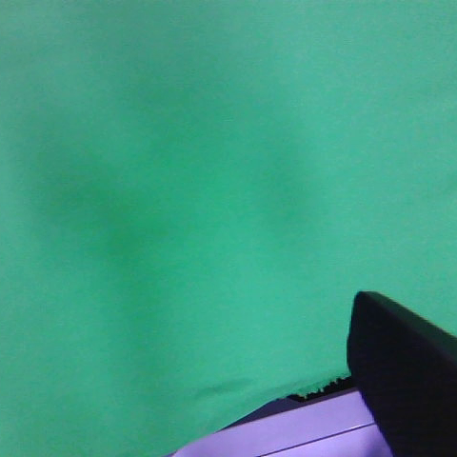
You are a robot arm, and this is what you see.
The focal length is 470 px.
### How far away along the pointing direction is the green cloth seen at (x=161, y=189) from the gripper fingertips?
~147 millimeters

